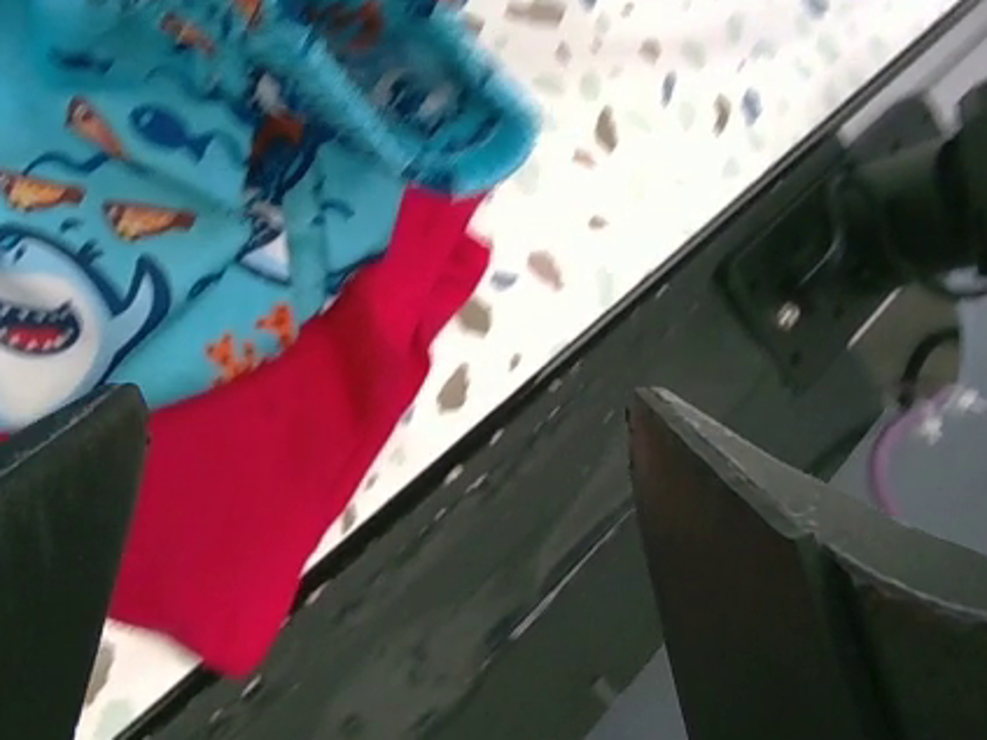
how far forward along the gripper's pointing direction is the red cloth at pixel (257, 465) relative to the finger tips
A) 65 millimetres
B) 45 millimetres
A
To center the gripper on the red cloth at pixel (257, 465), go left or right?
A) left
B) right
A
